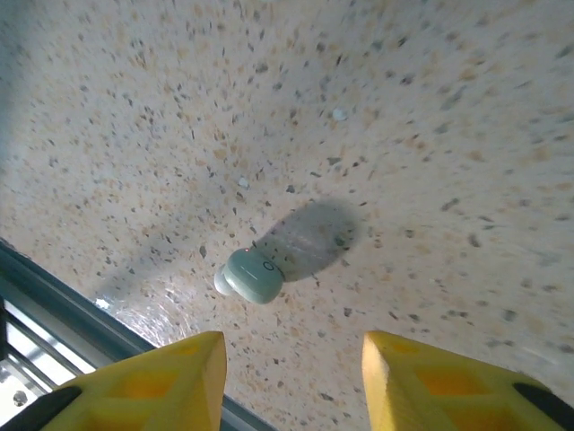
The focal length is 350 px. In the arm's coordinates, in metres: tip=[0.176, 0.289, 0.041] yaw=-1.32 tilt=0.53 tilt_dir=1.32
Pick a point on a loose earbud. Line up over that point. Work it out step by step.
Loose earbud: at (252, 274)
Going straight down, the gripper lands at: (333, 304)
Offset right in the image ~ -0.023 m
Offset up in the image ~ 0.011 m
Image right, in the arm's axes = (cos(yaw), sin(yaw)) = (cos(-1.32), sin(-1.32)) = (0.248, -0.969)
Image up, in the arm's axes = (-sin(yaw), cos(yaw)) = (0.969, 0.248)
Move = offset right * image right + offset up * image up = -0.023 * (0.248, -0.969) + 0.011 * (0.969, 0.248) = (0.005, 0.025) m
Target = tip + move = (0.176, 0.289) + (0.005, 0.025) = (0.181, 0.314) m
Length of the move = sqrt(0.005**2 + 0.025**2) = 0.025 m
Already lined up (within 0.02 m)? 0.025 >= 0.02, so no
